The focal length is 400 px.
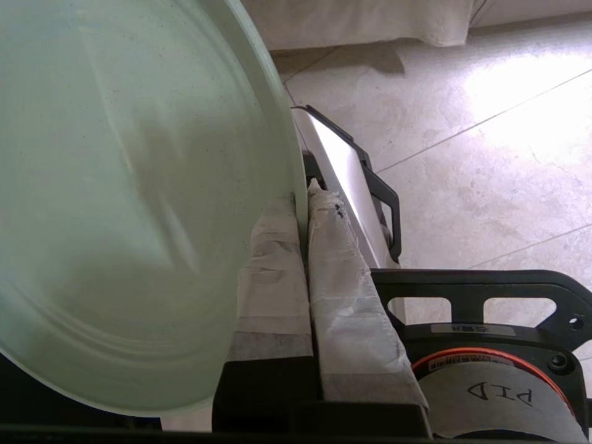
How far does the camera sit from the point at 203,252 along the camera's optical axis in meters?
0.180

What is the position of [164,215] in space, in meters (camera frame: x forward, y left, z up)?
(0.183, 0.062, 0.003)

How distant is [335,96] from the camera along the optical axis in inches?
40.61

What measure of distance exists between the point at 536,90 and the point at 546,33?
0.119 meters

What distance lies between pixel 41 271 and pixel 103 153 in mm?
70

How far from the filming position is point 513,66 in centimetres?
92.9

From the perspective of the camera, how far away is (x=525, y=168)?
971 mm

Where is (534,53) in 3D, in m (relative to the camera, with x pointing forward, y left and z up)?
(0.914, -0.529, 0.376)

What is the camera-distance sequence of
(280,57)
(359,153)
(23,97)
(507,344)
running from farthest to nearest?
(280,57) → (359,153) → (507,344) → (23,97)

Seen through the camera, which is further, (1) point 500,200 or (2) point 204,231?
(1) point 500,200

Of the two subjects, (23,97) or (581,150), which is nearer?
(23,97)

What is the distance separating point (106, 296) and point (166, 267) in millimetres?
36

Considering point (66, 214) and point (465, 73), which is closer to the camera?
point (66, 214)

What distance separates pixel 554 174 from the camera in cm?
96.1

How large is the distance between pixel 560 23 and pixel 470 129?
0.274 metres

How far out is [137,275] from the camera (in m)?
0.193

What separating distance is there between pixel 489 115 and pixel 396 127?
210mm

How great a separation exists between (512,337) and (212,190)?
6.71 inches

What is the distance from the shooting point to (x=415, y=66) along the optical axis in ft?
3.202

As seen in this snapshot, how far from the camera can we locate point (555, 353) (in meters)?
0.210

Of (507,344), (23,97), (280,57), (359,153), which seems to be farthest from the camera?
(280,57)

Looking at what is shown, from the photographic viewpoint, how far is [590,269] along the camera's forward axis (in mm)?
991

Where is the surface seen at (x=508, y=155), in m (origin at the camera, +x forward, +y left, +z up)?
(0.973, -0.503, 0.158)
